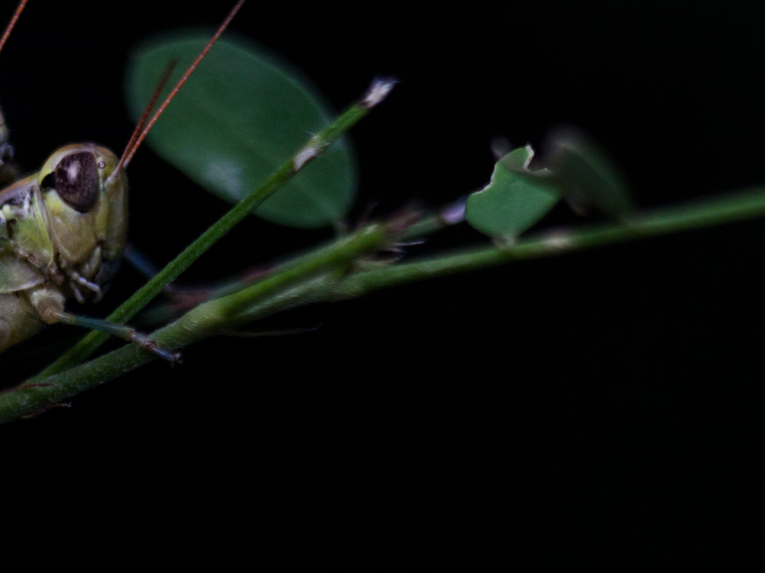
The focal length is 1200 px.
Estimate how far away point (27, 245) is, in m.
0.089
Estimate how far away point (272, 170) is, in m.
0.081
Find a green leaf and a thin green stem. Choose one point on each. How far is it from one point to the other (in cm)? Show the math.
Green leaf: at (242, 126), depth ≈ 8.1 cm
Thin green stem: at (364, 279), depth ≈ 6.5 cm
Offset across the image ≈ 1.2 cm
Depth offset = 8.1 - 6.5 = 1.6 cm
Straight-line distance = sqrt(offset across the image^2 + depth offset^2) = sqrt(1.2^2 + 1.6^2) = 2.0 cm
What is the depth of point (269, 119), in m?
0.081
